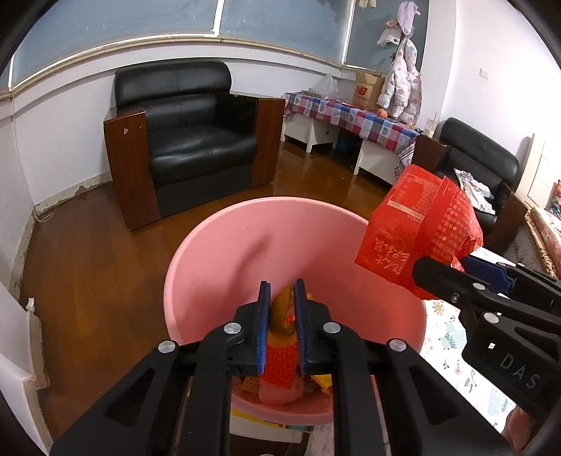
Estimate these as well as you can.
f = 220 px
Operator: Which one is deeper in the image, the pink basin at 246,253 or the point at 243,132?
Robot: the point at 243,132
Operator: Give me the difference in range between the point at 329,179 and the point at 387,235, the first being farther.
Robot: 1394 millimeters
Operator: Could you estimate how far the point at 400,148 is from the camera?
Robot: 1242 millimeters
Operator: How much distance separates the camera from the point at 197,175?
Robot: 911 millimeters
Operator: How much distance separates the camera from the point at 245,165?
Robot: 1088 millimeters
